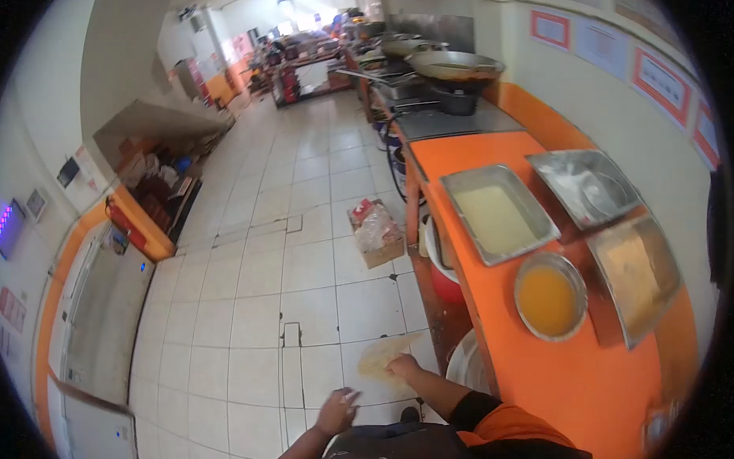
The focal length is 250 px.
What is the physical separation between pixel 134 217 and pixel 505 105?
3.061 metres

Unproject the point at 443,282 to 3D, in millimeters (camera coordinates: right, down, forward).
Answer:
(433, 297, 1315)

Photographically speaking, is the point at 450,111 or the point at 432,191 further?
the point at 450,111

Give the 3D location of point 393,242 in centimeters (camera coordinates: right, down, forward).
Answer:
(16.5, 8.4, 151.9)

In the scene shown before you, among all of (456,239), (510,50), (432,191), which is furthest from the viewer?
(510,50)

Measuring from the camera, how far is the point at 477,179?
701 mm

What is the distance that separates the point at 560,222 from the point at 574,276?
7.37 inches

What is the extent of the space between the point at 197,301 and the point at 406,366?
1836 millimetres

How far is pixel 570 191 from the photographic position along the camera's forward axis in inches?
26.00

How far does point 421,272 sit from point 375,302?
1.102 feet

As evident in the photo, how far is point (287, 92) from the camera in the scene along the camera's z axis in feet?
11.411

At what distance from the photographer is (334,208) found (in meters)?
2.006

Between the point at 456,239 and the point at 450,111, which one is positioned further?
the point at 450,111

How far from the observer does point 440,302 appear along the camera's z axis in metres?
1.273

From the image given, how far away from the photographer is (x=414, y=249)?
157.0cm

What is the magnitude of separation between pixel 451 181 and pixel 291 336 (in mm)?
1253

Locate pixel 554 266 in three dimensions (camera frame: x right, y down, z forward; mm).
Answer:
(464, 92, 467)

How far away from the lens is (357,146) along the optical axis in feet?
8.422

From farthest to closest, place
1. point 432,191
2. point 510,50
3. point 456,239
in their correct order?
point 510,50 → point 432,191 → point 456,239

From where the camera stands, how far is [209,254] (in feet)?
6.223

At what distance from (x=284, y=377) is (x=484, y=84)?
2093mm

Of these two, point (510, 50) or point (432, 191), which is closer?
point (432, 191)

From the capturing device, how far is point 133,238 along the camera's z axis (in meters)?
1.449
